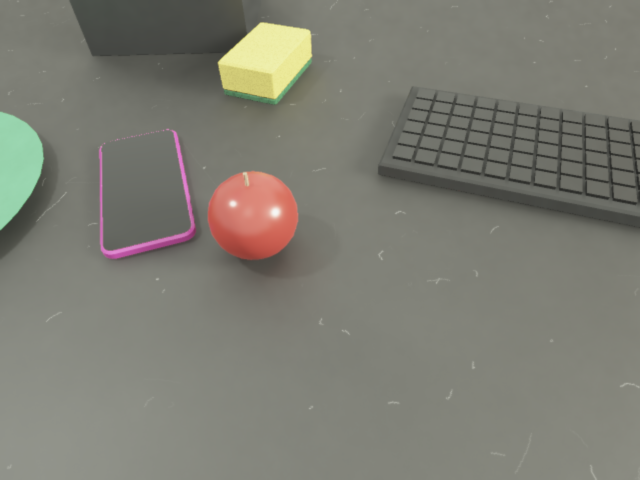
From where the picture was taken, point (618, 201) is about 357 mm away.
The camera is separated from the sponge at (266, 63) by 469 mm.
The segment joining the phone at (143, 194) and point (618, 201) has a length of 374 mm.
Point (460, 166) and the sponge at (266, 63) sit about 219 mm from each other.
